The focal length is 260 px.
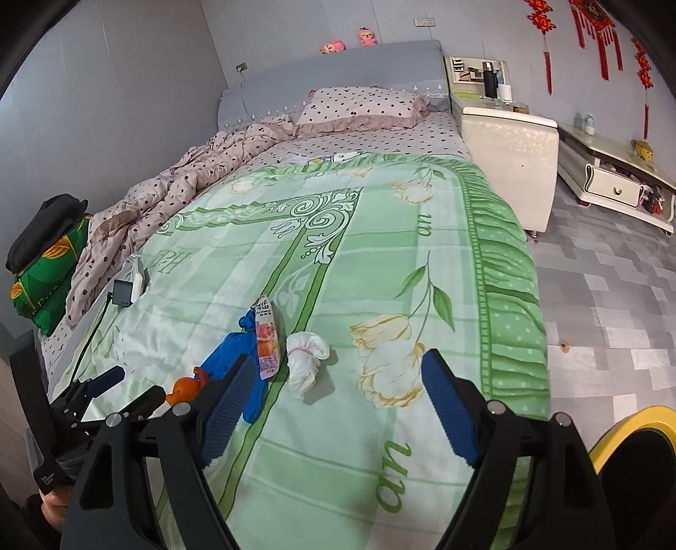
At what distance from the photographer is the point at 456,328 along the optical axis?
25.5 cm

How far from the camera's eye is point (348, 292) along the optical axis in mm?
343

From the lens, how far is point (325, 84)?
146.9 centimetres

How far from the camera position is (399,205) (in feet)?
1.49

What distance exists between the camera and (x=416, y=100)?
120.9cm

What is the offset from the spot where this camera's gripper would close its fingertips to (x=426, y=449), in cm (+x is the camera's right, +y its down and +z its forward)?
(7.3, 9.8, 5.0)

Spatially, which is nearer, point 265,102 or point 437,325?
point 437,325

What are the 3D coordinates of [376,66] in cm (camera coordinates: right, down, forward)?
(27.0, -154.8, 130.7)

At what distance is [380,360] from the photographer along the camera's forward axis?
25.6cm

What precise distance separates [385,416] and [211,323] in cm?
29.6

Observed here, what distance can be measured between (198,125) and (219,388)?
8.282ft

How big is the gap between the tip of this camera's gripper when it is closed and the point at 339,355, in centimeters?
15.5

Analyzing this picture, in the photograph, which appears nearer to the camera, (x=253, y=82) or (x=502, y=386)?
(x=502, y=386)

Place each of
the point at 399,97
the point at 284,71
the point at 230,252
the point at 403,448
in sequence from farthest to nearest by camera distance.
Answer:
the point at 284,71, the point at 399,97, the point at 230,252, the point at 403,448

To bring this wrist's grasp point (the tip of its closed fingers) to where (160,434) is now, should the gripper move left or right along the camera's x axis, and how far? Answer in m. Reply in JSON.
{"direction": "left", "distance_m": 0.058}

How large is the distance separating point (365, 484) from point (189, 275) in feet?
1.66

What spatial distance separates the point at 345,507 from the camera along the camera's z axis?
0.513 feet

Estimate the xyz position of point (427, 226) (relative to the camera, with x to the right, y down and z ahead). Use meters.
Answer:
(0.143, -0.099, 0.388)

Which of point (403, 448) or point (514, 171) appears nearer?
point (403, 448)

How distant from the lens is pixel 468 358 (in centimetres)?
22.8

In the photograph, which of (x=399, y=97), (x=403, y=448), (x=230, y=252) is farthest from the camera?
(x=399, y=97)

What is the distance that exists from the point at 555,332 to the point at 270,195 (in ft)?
3.46

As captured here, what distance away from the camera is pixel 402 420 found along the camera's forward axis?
0.673ft

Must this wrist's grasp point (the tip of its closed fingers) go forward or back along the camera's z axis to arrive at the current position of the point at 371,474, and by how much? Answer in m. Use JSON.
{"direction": "forward", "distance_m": 0.046}

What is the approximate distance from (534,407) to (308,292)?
32.3 cm

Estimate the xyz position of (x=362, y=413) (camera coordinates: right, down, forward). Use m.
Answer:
(0.023, 0.116, 0.221)

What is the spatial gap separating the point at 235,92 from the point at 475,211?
8.112ft
